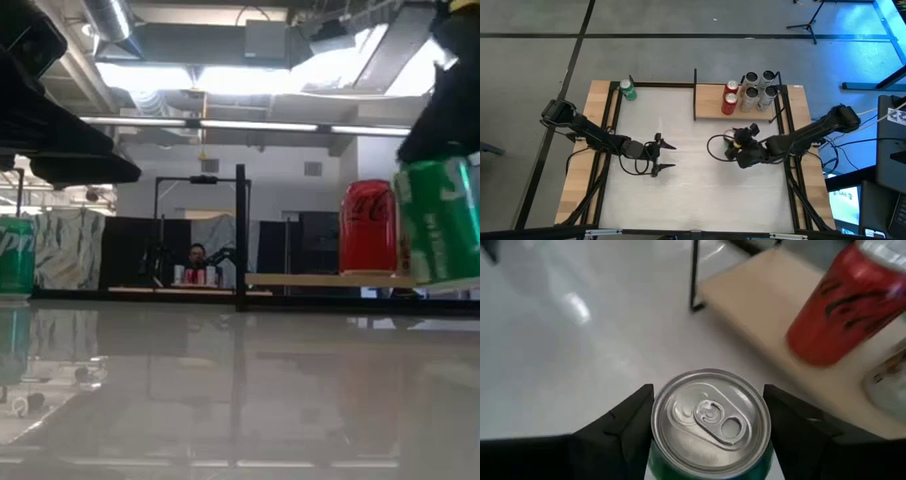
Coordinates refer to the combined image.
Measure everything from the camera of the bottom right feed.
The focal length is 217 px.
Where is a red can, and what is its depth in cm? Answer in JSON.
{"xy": [846, 307], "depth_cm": 18.2}
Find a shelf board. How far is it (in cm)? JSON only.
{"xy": [759, 293], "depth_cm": 31.9}
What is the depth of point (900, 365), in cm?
20.4
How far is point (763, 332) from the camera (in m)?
0.281
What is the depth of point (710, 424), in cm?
8.7
